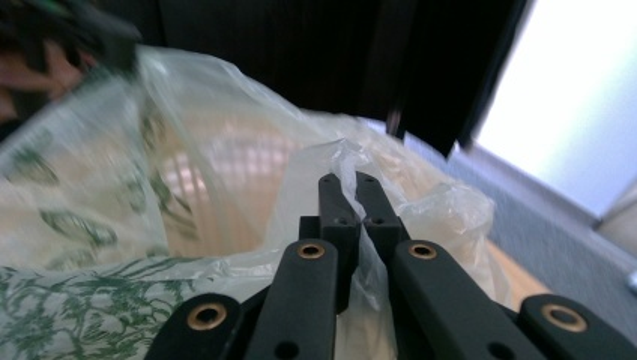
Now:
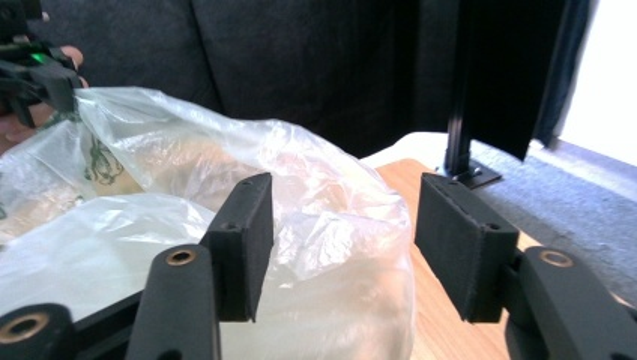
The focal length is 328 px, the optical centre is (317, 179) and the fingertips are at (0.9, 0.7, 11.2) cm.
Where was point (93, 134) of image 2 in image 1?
[153, 100]
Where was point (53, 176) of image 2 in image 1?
[103, 141]
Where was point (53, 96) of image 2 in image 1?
[110, 52]
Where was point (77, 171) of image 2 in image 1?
[132, 138]
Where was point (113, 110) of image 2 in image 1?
[185, 80]
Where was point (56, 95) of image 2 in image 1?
[114, 51]
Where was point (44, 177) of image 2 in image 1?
[93, 142]
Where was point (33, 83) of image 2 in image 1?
[79, 29]
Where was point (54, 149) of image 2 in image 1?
[110, 113]
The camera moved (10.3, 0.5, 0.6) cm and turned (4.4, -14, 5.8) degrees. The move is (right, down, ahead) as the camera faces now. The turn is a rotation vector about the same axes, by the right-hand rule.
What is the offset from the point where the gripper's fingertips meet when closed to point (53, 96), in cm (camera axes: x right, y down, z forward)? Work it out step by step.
In image 1: (110, 52)
Lens distortion: small
Without the rotation = (110, 52) rotated by (-4.4, 14, -5.8) degrees = (203, 107)
Parallax in x = 203 - 53 = 150 px
Pixels from centre = 203 - 317 = -114 px
Depth = (focal length * move right - pixels from centre * move ahead) / parallax = (328 * 10.3 - (-114) * 0.6) / 150 = (3378.4 - (-68.4)) / 150 = 3446.8 / 150 = 23.0 cm
Right of the camera ~ -18.8 cm
Down from the camera ~ -5.9 cm
Offset = (right, down, depth) - fingertips = (-18.8, -5.9, 23.0) - (0.9, 0.7, 11.2) = (-19.7, -6.6, 11.8) cm
Between the fingers? no
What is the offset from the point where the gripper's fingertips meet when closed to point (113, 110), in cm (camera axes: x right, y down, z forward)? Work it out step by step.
In image 1: (185, 80)
Lens distortion: small
Without the rotation = (185, 80) rotated by (-4.4, 14, -5.8) degrees = (266, 121)
Parallax in x = 266 - 113 = 153 px
Pixels from centre = 266 - 317 = -51 px
Depth = (focal length * move right - pixels from centre * move ahead) / parallax = (328 * 10.3 - (-51) * 0.6) / 153 = (3378.4 - (-30.6)) / 153 = 3409 / 153 = 22.3 cm
Right of the camera ~ -14.1 cm
Down from the camera ~ -4.8 cm
Offset = (right, down, depth) - fingertips = (-14.1, -4.8, 22.3) - (0.9, 0.7, 11.2) = (-15.0, -5.5, 11.1) cm
Between the fingers? no
